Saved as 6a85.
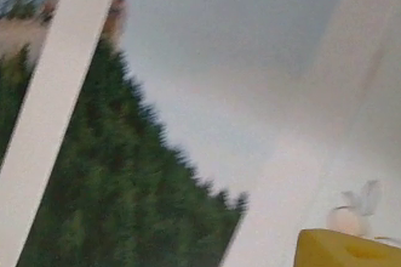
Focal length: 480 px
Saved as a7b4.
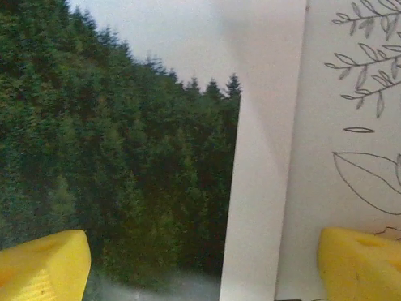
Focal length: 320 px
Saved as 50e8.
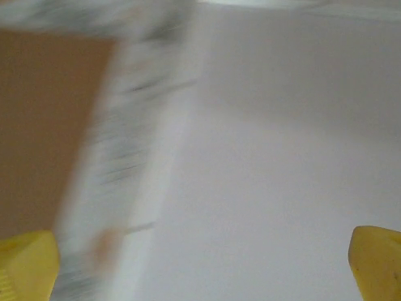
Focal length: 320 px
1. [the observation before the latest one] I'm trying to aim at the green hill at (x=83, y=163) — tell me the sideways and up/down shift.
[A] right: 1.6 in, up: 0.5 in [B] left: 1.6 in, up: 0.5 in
B
